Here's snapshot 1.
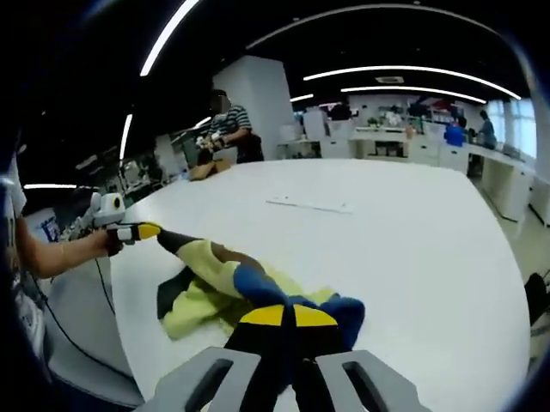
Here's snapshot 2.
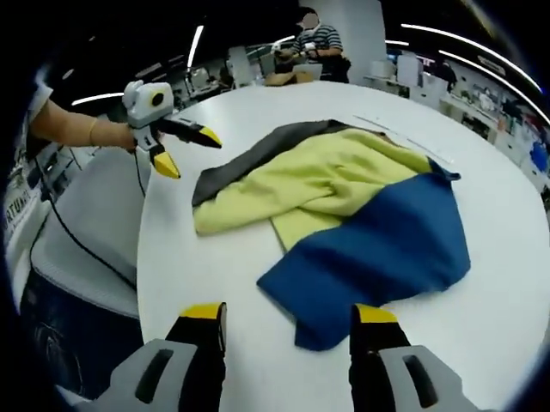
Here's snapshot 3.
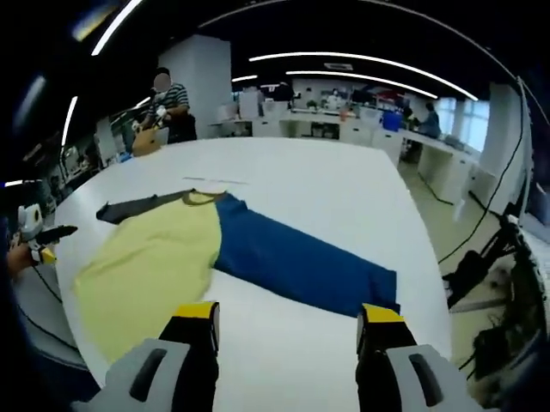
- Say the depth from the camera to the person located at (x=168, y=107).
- 115.6 centimetres
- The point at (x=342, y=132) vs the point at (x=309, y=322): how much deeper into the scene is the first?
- 174.4 centimetres
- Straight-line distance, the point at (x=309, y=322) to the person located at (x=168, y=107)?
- 182.8 centimetres
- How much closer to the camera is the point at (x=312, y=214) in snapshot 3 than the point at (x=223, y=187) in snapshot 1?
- 52.3 centimetres
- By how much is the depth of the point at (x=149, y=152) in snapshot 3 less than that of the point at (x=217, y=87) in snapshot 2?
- 243.6 centimetres
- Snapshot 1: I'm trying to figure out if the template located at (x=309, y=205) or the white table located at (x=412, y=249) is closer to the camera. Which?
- the white table
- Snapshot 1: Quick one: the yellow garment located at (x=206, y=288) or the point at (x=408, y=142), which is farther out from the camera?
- the point at (x=408, y=142)
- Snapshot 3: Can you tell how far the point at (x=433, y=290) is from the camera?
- 20.2 centimetres
